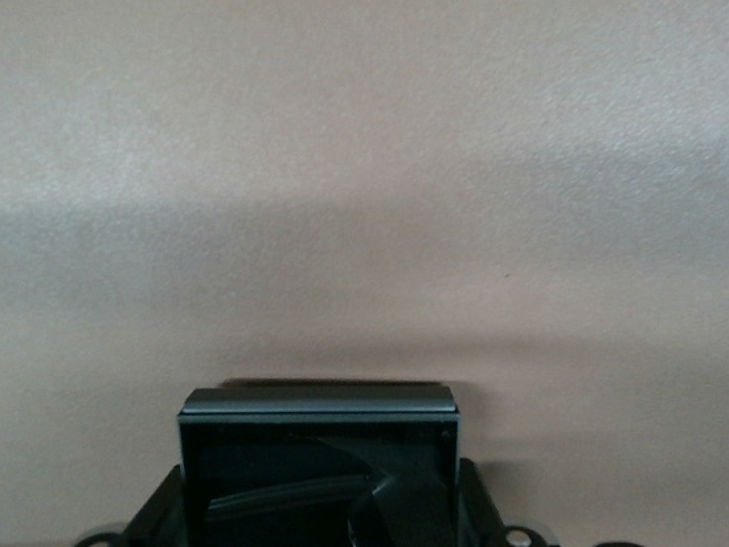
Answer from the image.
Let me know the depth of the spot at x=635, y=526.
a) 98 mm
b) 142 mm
b) 142 mm

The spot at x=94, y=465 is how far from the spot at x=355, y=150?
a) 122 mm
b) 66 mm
a) 122 mm

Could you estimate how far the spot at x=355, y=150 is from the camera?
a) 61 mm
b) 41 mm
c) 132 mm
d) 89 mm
c) 132 mm

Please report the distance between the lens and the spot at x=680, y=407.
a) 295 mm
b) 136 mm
b) 136 mm

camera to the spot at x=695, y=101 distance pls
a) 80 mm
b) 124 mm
b) 124 mm

